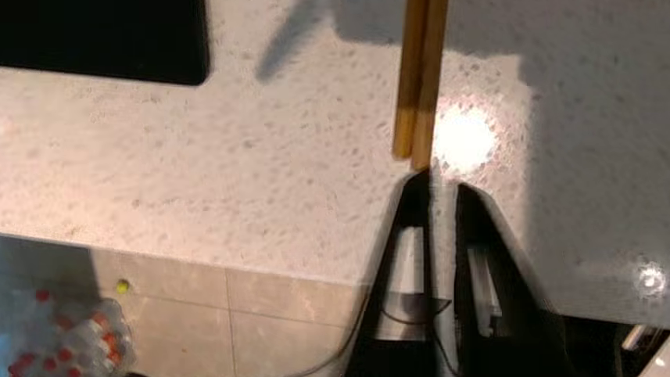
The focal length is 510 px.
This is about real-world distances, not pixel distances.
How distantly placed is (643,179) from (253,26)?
18.8cm

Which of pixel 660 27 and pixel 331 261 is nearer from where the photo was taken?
pixel 660 27

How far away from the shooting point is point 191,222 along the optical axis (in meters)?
0.288

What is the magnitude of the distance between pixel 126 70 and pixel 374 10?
119mm

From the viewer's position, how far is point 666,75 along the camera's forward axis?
0.202 metres

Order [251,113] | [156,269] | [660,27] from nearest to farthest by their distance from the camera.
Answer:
[660,27], [251,113], [156,269]

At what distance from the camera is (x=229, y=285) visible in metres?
1.596

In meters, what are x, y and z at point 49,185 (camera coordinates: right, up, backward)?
(-0.155, 0.001, -0.300)

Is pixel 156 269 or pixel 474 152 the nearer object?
pixel 474 152

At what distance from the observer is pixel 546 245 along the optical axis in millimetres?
242

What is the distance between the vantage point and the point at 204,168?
27.2 centimetres

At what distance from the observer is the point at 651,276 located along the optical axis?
0.771 ft

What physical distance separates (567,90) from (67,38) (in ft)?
0.741

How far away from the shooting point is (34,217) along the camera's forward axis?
12.34 inches

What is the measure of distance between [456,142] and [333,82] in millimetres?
63

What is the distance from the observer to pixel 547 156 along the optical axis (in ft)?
0.741

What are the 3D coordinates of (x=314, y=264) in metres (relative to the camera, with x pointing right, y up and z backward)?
(-0.010, -0.042, -0.280)

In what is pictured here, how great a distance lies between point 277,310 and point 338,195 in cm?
131.4

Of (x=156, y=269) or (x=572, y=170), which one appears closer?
(x=572, y=170)

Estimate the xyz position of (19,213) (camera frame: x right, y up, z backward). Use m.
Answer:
(-0.179, -0.015, -0.314)

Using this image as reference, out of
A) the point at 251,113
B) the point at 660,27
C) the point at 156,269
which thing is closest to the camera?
the point at 660,27

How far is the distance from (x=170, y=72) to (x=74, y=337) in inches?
62.09

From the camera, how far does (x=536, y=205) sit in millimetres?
236
